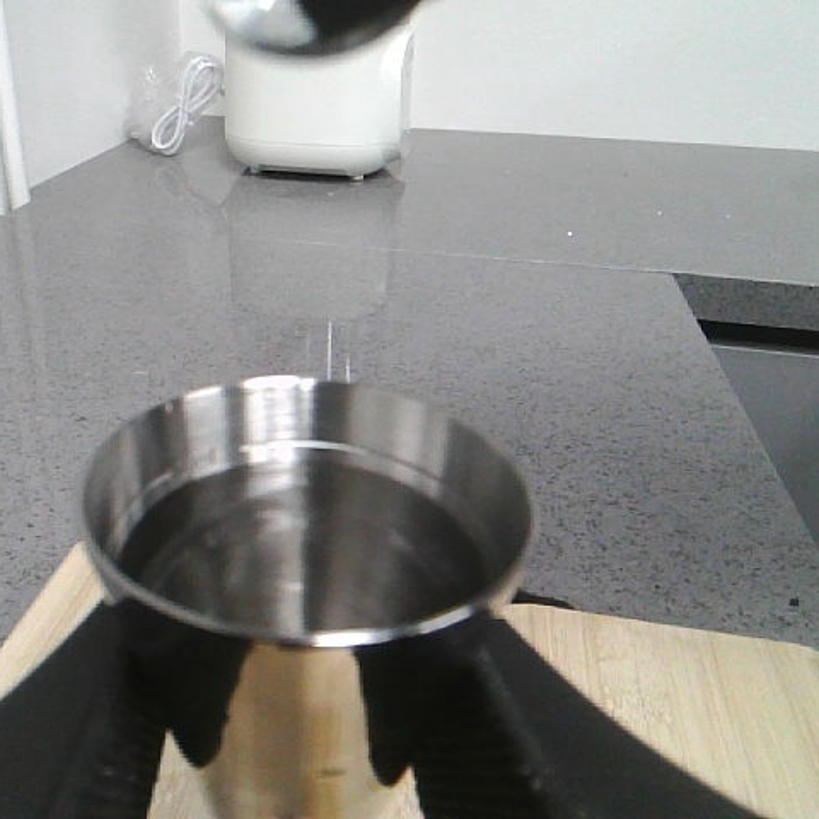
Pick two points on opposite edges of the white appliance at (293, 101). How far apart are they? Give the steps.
Physical size ≈ 20.7 cm
Edges: (226, 101), (408, 101)
Apparent size = 408 - 226 = 182 px
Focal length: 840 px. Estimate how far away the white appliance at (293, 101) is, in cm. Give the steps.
Distance from the camera = focal length × physical size / apparent size = 840 × 20.7 / 182 = 95.5 cm
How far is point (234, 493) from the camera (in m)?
0.11
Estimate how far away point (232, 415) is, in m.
0.10
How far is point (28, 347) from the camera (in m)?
0.54
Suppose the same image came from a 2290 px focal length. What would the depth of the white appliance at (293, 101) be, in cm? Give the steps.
Distance from the camera = focal length × physical size / apparent size = 2290 × 20.7 / 182 = 260.5 cm
